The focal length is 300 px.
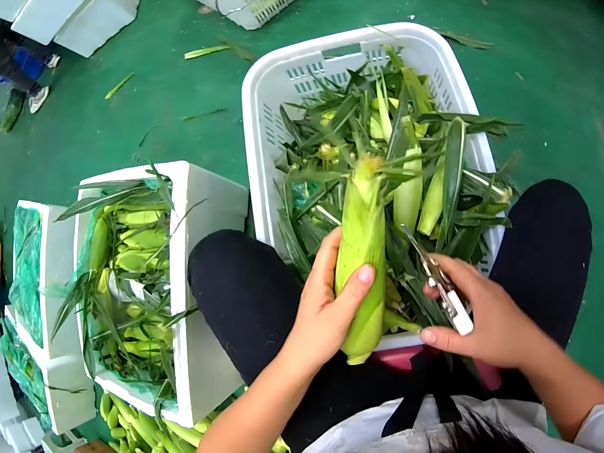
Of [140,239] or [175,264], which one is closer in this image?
[175,264]

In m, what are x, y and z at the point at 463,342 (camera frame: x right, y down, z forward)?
(0.144, 0.102, 0.224)

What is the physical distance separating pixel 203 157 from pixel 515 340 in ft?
3.107

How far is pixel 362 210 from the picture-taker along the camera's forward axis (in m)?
0.256

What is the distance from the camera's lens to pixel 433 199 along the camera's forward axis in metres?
0.424

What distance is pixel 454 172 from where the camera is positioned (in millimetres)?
408

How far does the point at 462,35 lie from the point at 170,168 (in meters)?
0.938

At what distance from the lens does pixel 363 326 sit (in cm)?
28.9

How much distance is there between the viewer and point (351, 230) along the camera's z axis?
265 mm

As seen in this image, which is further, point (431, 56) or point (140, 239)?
point (140, 239)

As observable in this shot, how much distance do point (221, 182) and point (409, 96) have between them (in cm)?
44.9

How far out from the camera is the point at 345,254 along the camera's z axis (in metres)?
0.275

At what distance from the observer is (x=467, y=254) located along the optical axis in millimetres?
452

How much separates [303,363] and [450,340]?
14.1cm

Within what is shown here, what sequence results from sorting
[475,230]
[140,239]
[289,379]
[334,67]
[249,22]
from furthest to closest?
1. [249,22]
2. [140,239]
3. [334,67]
4. [475,230]
5. [289,379]

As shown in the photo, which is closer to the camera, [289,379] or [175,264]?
[289,379]

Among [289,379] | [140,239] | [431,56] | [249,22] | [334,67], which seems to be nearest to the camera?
[289,379]

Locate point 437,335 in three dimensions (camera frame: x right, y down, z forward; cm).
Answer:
(12.3, 9.9, 24.0)

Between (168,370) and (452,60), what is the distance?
83.9cm

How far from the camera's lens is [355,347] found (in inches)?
12.09

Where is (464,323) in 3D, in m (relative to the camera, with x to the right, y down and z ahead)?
(0.145, 0.085, 0.228)

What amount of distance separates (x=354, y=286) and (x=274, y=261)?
0.233 metres

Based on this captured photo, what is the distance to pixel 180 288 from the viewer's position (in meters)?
0.556
